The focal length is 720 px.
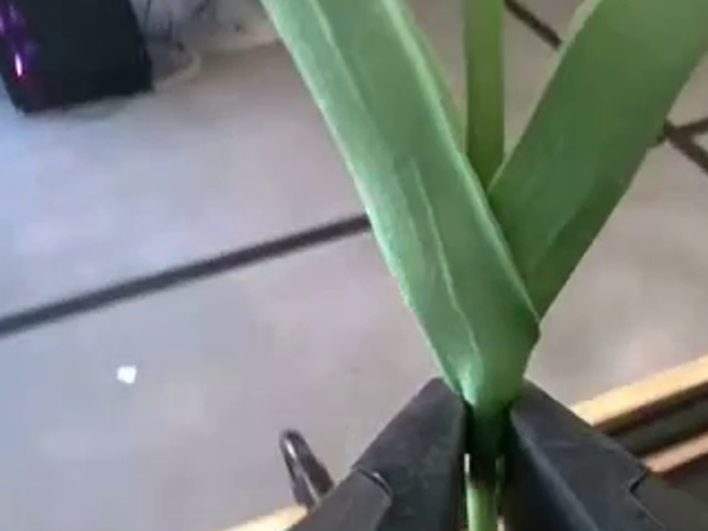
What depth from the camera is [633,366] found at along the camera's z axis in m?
1.51

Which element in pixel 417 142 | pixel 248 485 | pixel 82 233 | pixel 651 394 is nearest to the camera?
pixel 417 142

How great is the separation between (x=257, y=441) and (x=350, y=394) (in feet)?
0.71

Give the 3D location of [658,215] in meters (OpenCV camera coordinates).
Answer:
(0.825, -0.135, 1.877)

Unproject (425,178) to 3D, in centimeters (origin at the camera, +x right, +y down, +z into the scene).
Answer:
(0.9, -1.1, 9.1)

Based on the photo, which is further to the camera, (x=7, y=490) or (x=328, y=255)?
(x=328, y=255)

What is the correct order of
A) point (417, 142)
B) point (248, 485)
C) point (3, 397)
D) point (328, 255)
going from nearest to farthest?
point (417, 142) → point (248, 485) → point (3, 397) → point (328, 255)

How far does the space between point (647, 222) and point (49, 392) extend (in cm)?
154.2

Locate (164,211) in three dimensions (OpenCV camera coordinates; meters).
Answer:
(-0.555, -0.159, 2.200)

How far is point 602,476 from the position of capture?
70 millimetres

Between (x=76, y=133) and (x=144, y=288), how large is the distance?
38.19 inches

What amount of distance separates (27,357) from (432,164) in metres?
1.90

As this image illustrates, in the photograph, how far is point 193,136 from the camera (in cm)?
252.2

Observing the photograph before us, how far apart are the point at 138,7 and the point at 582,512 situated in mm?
3257

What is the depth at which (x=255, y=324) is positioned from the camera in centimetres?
177.6

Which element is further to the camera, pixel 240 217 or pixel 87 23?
pixel 87 23

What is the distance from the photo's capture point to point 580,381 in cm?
150.0

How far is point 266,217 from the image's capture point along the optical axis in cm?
210.4

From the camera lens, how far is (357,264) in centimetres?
189.3

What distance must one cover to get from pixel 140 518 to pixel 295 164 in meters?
1.23

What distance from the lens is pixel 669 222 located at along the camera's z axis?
6.085ft

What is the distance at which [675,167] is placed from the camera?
2.03m

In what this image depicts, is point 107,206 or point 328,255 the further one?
point 107,206
